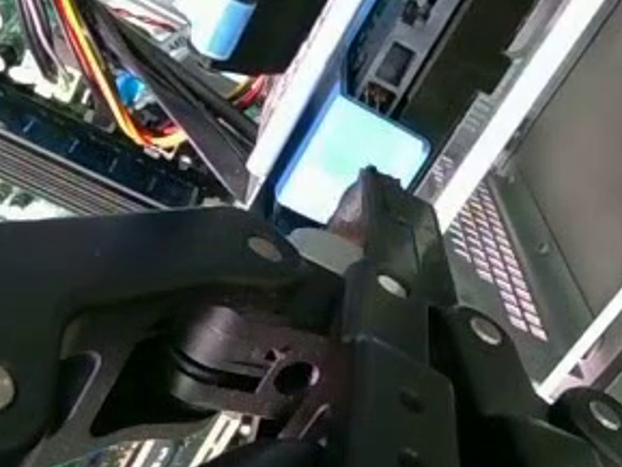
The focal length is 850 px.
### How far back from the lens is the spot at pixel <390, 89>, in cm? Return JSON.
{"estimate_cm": 17.2}

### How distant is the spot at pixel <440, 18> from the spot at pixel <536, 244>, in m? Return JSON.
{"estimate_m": 0.125}

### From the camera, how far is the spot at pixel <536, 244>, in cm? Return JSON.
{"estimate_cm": 27.2}

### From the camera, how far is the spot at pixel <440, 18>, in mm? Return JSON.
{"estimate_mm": 166}

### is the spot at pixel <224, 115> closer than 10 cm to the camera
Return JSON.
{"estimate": false}

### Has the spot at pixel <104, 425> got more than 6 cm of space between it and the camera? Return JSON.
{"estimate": true}

